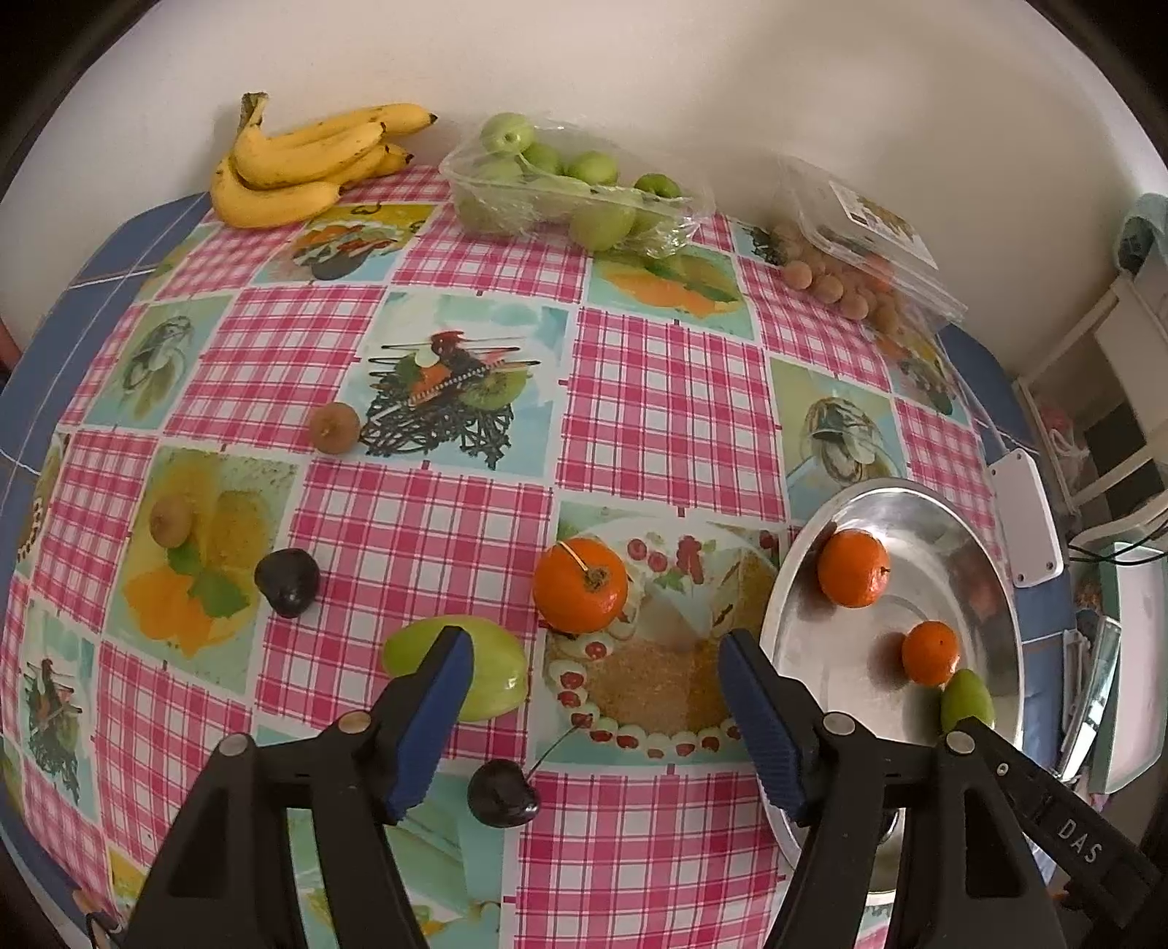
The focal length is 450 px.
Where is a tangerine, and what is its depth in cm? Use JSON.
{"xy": [581, 585], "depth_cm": 15.8}
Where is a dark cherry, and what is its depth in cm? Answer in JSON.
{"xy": [502, 793], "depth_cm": 13.6}
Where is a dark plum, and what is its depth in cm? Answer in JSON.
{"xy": [287, 582], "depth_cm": 14.7}
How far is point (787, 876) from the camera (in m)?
0.148
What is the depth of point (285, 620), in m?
0.158
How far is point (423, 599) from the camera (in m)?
0.175
